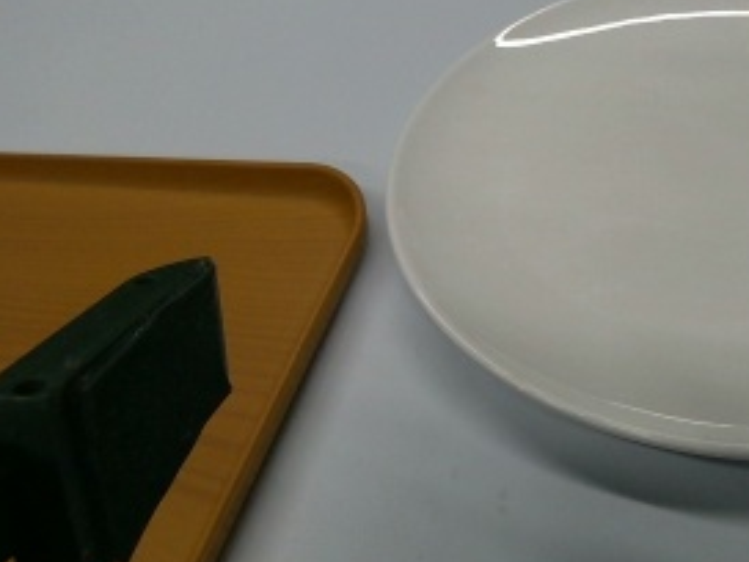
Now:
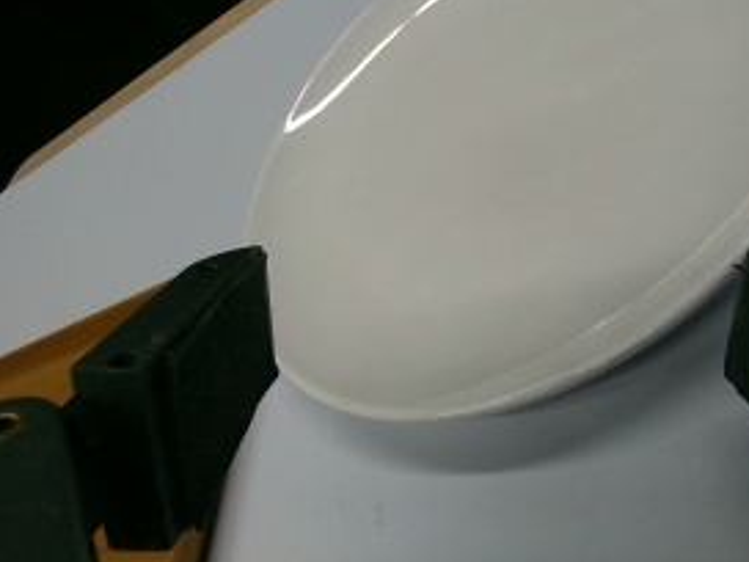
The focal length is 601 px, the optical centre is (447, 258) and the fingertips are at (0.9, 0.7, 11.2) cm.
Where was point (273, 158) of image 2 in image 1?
[465, 64]
